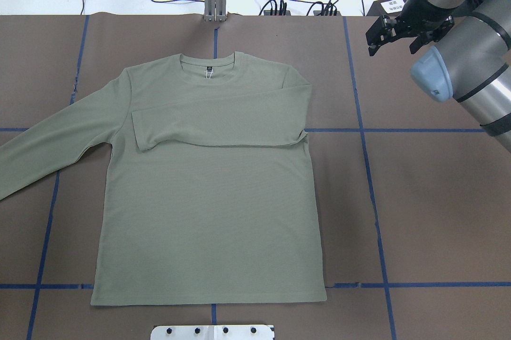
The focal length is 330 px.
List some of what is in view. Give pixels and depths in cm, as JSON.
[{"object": "green long-sleeve shirt", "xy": [206, 189], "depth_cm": 83.5}, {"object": "aluminium frame post", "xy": [215, 10], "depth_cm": 99.4}, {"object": "white pedestal base", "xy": [158, 332], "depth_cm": 71.0}]
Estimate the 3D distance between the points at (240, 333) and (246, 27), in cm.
85.4
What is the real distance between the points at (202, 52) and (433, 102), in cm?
67.8
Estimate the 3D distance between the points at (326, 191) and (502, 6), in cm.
49.9
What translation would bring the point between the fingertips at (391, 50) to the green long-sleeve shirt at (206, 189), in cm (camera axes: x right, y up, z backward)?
-40.7, -31.0, -11.5
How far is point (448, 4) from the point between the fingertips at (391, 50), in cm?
18.4
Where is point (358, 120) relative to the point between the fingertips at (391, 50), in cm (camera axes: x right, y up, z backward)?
0.8, -12.3, -19.0
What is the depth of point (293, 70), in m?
0.96
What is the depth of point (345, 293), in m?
0.76
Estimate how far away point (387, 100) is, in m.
0.94
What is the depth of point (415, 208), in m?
0.82
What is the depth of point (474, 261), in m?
0.79
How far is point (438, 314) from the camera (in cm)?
74.1
